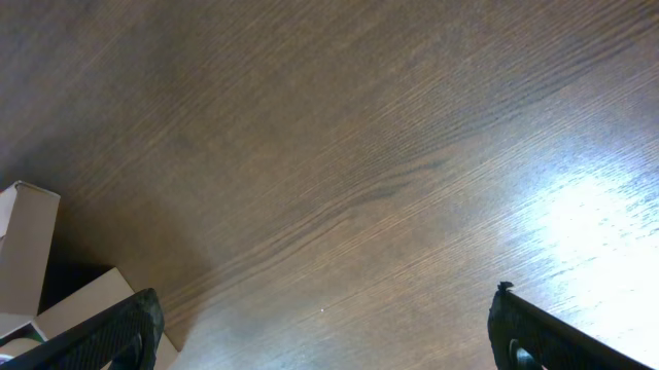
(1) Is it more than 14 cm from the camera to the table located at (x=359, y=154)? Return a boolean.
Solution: True
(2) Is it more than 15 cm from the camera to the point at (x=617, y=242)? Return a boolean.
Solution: True
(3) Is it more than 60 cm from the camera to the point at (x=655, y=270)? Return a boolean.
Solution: False
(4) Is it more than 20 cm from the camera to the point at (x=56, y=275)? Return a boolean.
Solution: True
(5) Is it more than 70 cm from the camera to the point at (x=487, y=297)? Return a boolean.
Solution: False
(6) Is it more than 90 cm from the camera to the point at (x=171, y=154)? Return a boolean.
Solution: False
